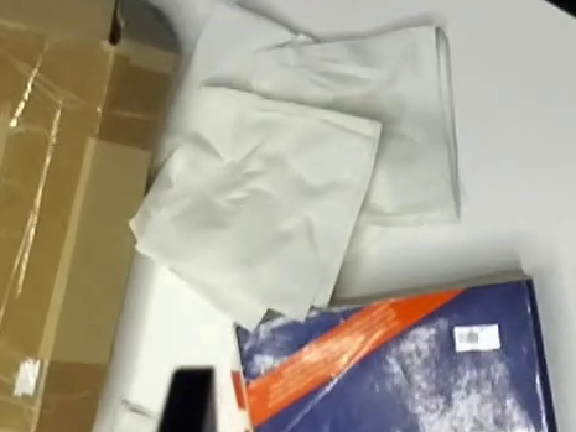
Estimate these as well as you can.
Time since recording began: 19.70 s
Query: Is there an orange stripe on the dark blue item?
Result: Yes, an orange stripe runs diagonally across it.
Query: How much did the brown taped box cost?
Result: The photo can't show what the box cost.
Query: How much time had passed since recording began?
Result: 19.70 s had passed since recording began.
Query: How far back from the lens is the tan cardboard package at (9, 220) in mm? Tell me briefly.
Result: The distance from the camera to the tan cardboard package at (9, 220) is 550mm.
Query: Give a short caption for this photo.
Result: Folded white cloths between two boxes
